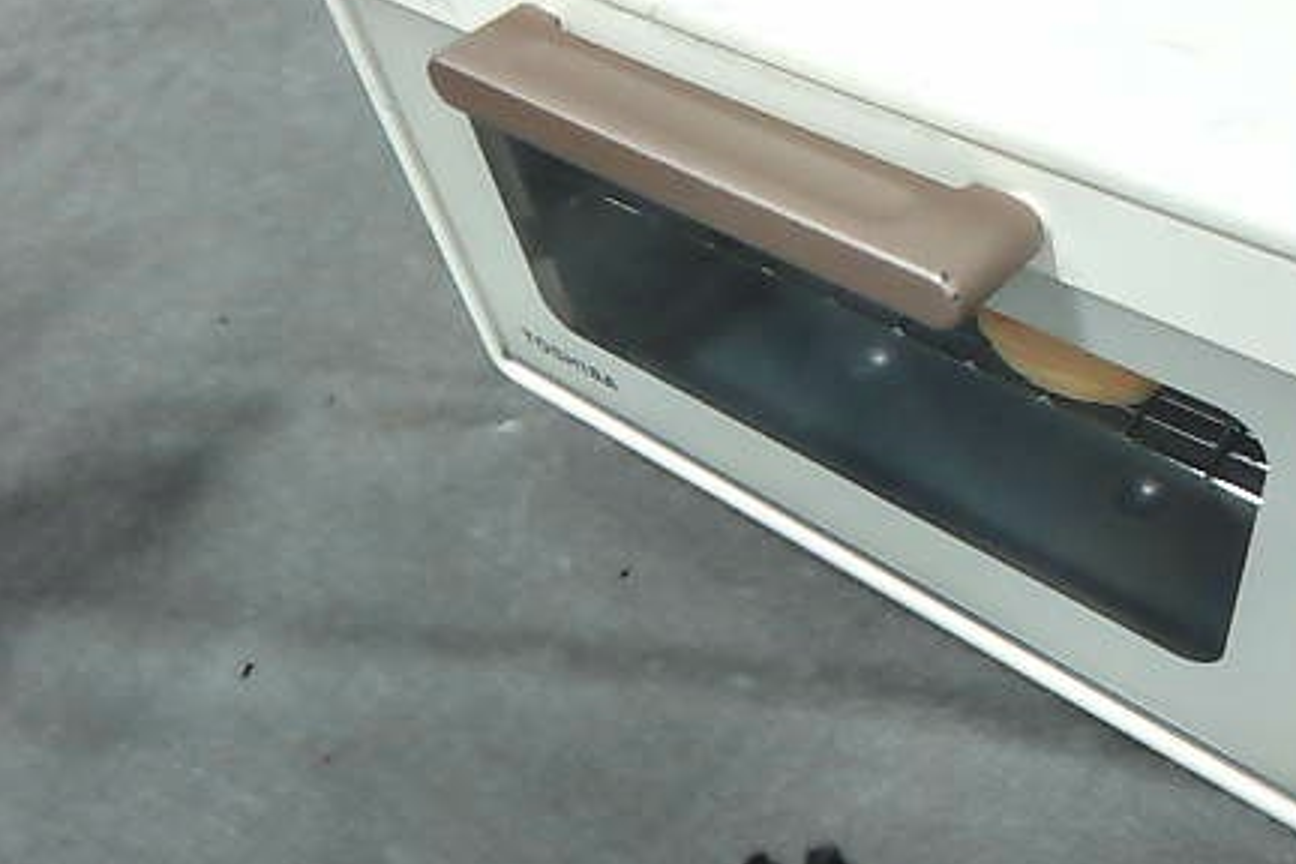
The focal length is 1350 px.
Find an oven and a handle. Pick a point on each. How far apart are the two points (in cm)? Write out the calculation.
Oven: at (1093, 34), depth ≈ 23.5 cm
Handle: at (730, 166), depth ≈ 24.9 cm
Difference across the image ≈ 6.6 cm
Depth difference = 24.9 - 23.5 = 1.4 cm
Distance = sqrt(difference across the image^2 + depth difference^2) = sqrt(6.6^2 + 1.4^2) = 6.7 cm
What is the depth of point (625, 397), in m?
0.438
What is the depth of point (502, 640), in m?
0.434
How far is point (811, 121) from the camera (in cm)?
25.4
